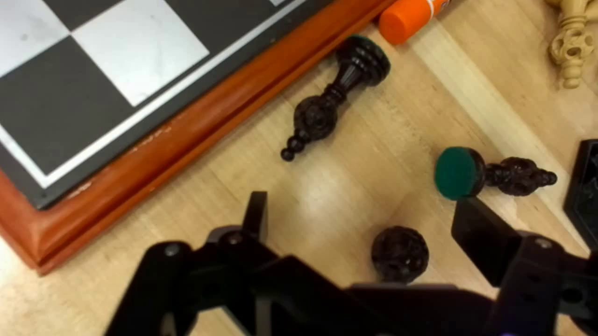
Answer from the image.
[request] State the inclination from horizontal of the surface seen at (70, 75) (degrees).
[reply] 2
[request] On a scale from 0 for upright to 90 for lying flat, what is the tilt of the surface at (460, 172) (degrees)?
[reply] 12
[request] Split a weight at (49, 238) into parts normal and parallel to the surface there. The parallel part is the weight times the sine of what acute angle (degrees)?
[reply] 8
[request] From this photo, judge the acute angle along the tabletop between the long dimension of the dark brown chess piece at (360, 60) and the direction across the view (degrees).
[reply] 48
